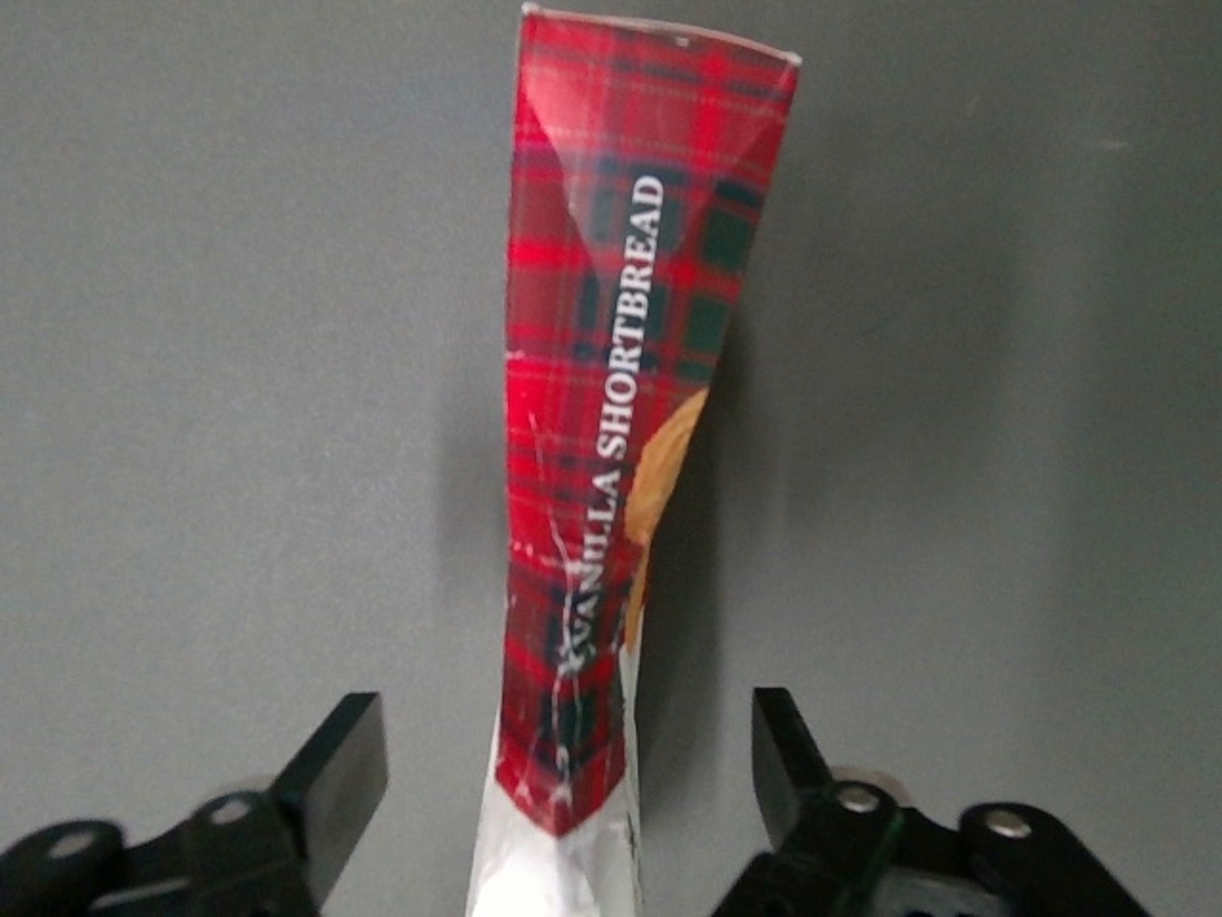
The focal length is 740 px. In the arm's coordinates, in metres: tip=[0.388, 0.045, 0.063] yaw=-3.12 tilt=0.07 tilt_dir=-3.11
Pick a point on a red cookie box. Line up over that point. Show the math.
Red cookie box: at (610, 478)
Where the gripper would land: (561, 705)
Error right in the picture ≈ 0.007 m
Error up in the picture ≈ 0.060 m
Picture right, in the arm's axes = (cos(yaw), sin(yaw)) = (cos(-3.12), sin(-3.12)) = (-1.000, -0.022)
Picture up, in the arm's axes = (-sin(yaw), cos(yaw)) = (0.022, -1.000)
Move = error right × picture right + error up × picture up = 0.007 × (-1.000, -0.022) + 0.060 × (0.022, -1.000) = (-0.006, -0.060) m
Goal = tip + move = (0.388, 0.045) + (-0.006, -0.060) = (0.382, -0.015) m
Length of the move = √((-0.006)² + (-0.060)²) = 0.060 m
Lined up already (within 0.02 m)? 0.060 ≥ 0.02, so no
